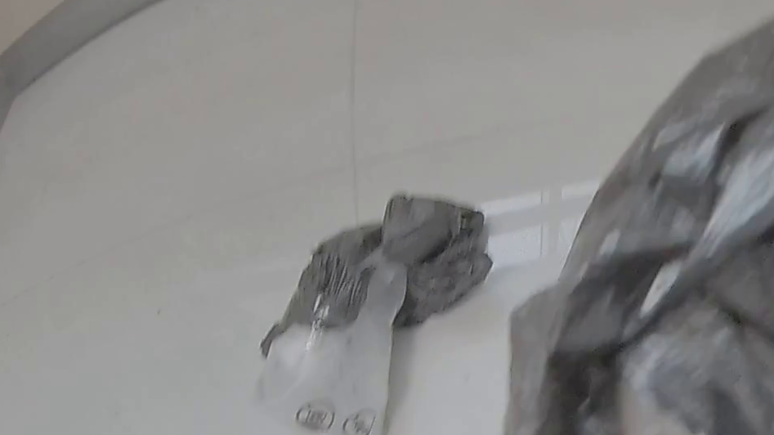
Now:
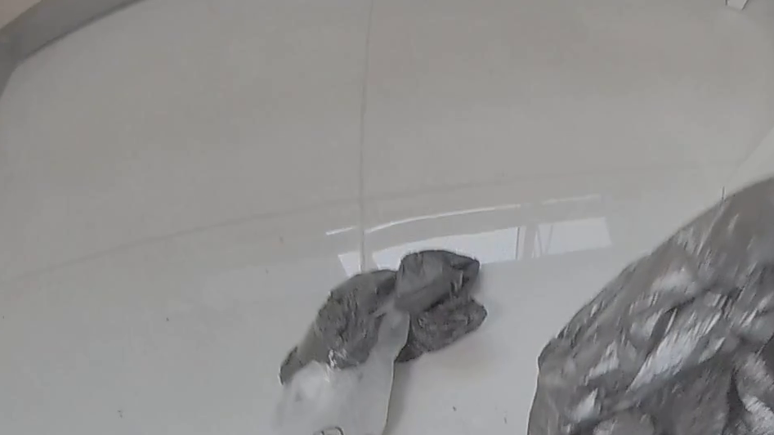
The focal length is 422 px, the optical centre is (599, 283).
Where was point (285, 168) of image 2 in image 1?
[276, 145]
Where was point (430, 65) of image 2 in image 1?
[421, 30]
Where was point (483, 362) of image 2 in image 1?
[495, 321]
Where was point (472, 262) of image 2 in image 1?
[476, 215]
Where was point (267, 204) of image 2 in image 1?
[258, 183]
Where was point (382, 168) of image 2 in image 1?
[376, 132]
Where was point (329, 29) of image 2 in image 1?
[317, 11]
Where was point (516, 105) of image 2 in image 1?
[514, 56]
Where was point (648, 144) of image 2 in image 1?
[660, 83]
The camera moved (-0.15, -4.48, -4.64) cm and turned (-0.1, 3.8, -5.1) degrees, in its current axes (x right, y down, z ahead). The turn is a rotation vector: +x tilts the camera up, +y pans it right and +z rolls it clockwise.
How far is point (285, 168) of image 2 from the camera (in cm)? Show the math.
Same point in image 1: (276, 145)
Lens distortion: too large to triangulate
Estimated depth: about 35.8 cm
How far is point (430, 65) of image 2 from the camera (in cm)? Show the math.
Same point in image 1: (421, 30)
Lens distortion: too large to triangulate
Estimated depth: about 42.7 cm
